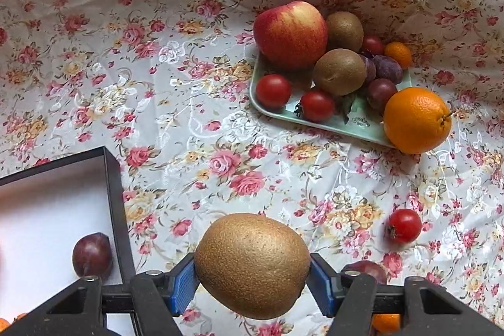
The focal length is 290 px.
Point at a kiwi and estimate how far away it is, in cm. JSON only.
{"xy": [253, 265], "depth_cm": 11.9}
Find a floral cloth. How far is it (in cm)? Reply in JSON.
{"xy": [182, 101], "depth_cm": 27.3}
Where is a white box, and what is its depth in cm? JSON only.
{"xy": [38, 195], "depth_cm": 22.6}
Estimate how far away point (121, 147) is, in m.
0.254
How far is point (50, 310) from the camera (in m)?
0.066
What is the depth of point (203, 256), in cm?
12.9
